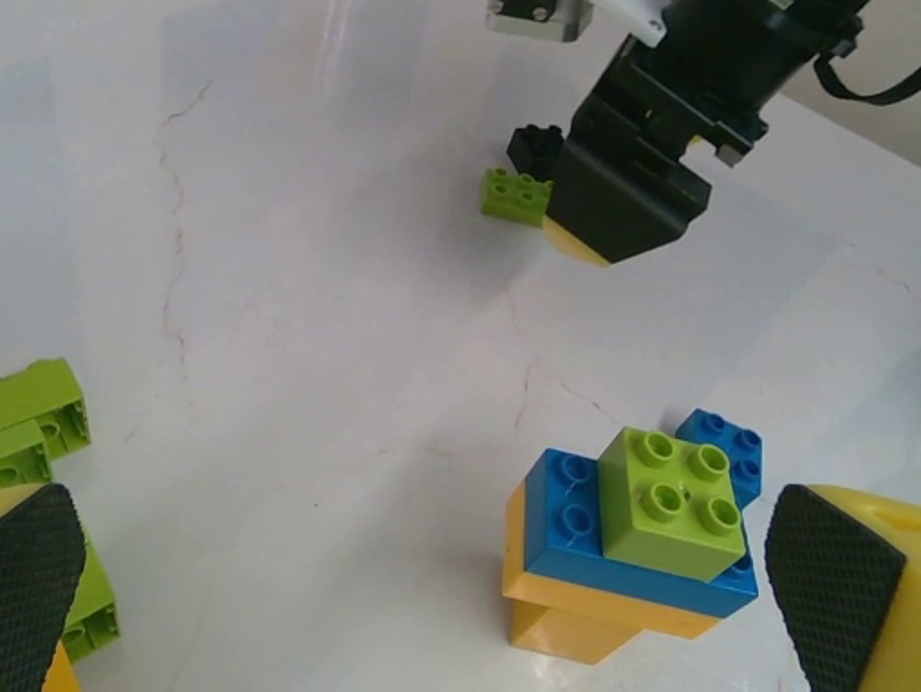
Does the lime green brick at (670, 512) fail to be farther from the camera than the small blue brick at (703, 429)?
Yes

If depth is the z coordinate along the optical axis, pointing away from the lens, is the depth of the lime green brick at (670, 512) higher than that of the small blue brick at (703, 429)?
No

